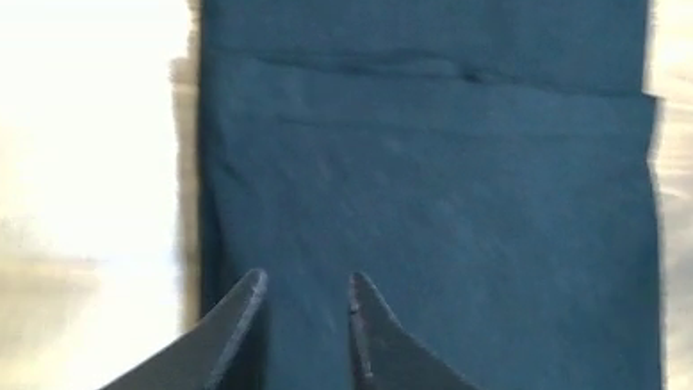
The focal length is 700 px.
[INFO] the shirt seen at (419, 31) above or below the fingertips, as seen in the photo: above
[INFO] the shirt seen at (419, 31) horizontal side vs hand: right
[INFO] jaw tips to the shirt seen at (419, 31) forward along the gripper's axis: 14 cm
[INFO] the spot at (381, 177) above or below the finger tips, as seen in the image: above
